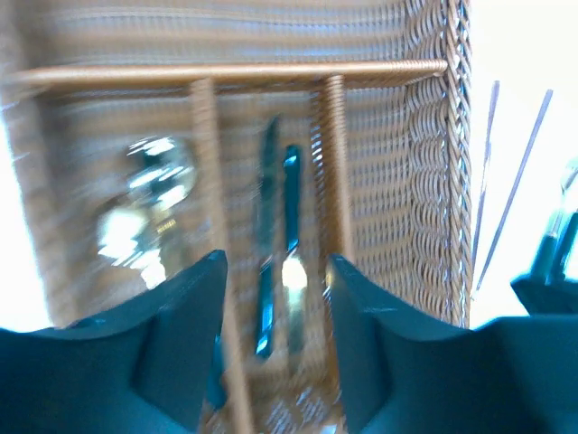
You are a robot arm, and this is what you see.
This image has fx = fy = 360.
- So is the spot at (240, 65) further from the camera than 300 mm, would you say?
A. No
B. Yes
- A
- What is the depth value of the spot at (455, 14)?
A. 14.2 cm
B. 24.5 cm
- B
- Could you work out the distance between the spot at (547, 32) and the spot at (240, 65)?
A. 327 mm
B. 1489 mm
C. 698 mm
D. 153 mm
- A
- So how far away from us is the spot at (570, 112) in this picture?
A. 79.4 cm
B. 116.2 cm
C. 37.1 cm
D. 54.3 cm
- C
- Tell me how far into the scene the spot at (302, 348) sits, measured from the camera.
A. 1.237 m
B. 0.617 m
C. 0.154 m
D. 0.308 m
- D
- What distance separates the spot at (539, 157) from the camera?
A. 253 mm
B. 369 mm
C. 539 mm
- B
